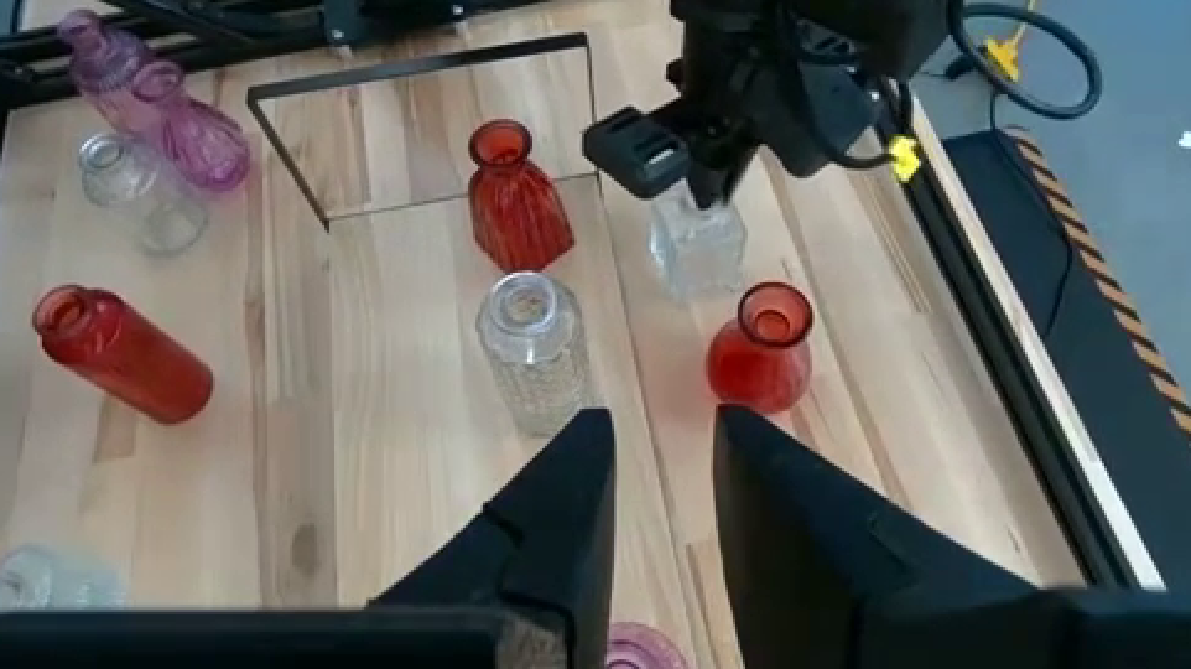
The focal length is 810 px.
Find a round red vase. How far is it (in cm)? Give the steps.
Location: (102, 338)
Edges: (101, 388), (143, 318)
Apparent span = √((143 − 101)² + (388 − 318)²) = 82 px
Actual span ≈ 5.0 cm
Depth = focal length × actual span ÷ apparent span = 810 × 5.0 ÷ 82 = 49.4 cm
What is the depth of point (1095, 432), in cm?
135.6
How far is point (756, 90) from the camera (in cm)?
42.3
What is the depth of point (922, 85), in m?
1.736
